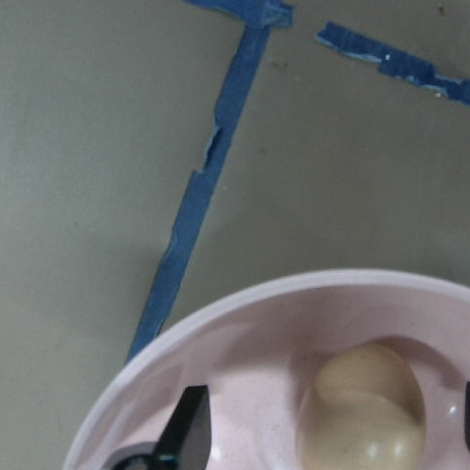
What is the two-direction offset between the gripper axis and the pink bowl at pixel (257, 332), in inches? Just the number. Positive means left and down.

[+1.1, -0.9]

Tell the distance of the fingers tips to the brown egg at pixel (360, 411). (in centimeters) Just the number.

1.9

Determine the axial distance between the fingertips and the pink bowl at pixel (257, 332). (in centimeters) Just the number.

0.7

